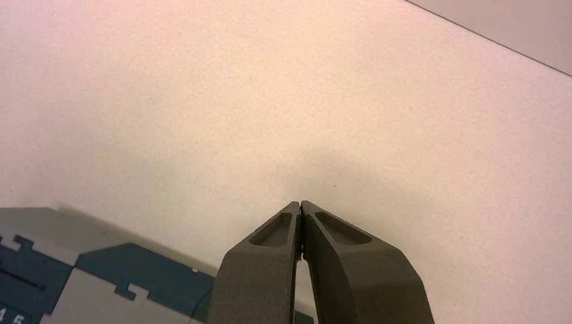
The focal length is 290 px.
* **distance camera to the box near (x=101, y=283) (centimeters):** 21.2
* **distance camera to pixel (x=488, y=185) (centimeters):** 30.1
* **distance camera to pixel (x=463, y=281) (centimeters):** 28.5
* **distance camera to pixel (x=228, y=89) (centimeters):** 32.2
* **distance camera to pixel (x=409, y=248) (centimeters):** 29.1
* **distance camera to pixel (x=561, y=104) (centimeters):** 31.4
